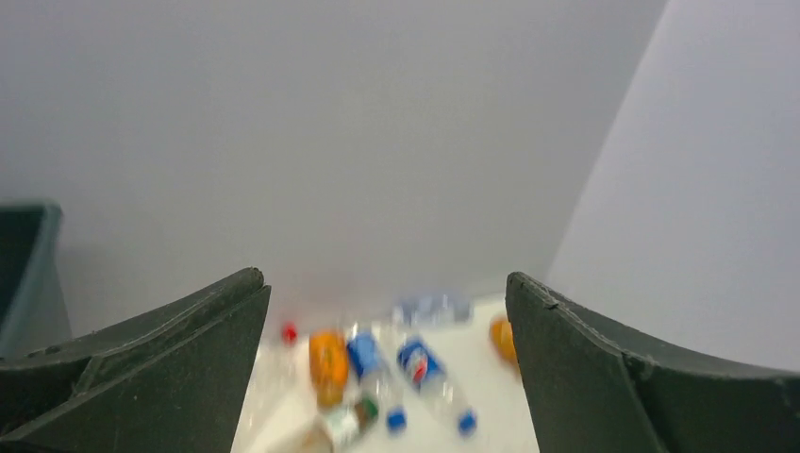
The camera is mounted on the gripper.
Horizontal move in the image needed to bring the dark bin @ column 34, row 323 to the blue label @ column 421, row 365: right.
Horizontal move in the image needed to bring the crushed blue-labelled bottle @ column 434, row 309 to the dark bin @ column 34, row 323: left.
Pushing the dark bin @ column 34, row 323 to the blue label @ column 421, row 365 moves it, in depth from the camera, farther
